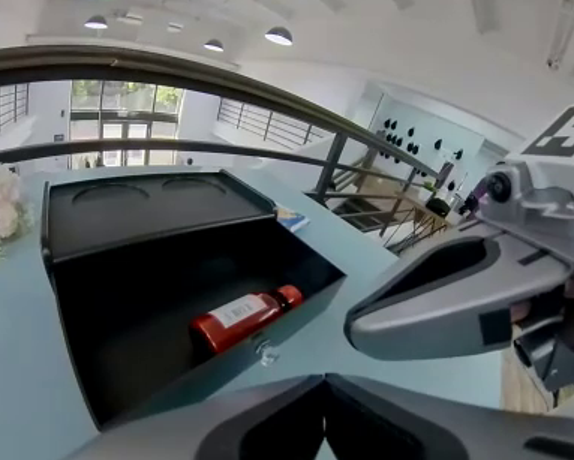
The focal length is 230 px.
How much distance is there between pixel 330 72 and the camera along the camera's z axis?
14.723ft

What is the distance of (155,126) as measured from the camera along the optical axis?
5.720 m

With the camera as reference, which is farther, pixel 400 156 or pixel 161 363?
pixel 400 156

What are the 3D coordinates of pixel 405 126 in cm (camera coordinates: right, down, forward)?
(291.2, -275.1, 519.9)

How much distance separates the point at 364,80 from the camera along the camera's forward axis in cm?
407.0

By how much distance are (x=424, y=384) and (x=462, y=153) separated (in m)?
6.088

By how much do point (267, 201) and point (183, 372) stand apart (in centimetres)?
21.7

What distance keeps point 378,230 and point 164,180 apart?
8.593 feet

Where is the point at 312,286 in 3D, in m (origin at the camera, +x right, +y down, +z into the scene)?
(0.031, 0.070, 0.273)

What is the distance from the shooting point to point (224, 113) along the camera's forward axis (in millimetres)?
6386

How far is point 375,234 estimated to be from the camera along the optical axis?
2.469 m

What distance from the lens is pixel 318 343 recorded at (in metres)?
0.217

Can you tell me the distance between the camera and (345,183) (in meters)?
4.147

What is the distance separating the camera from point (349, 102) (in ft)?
14.452

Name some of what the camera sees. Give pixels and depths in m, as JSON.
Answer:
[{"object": "bottle", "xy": [245, 316], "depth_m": 0.164}]

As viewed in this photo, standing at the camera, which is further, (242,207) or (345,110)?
(345,110)

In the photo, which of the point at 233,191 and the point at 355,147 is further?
the point at 355,147

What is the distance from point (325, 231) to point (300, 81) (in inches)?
225.03
